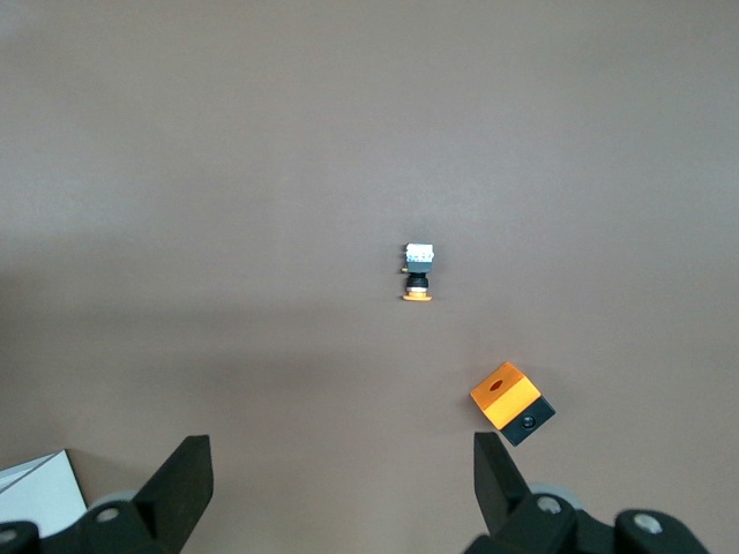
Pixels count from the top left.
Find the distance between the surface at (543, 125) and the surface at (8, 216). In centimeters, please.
about 74.5 centimeters
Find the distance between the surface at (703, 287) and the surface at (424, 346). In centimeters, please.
about 40.8 centimeters
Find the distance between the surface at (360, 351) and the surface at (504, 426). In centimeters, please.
about 21.3 centimeters
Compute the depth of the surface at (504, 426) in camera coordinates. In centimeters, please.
about 56.6 centimeters
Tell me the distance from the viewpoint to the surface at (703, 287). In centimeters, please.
about 63.2 centimeters
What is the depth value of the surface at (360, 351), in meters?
about 0.634 meters
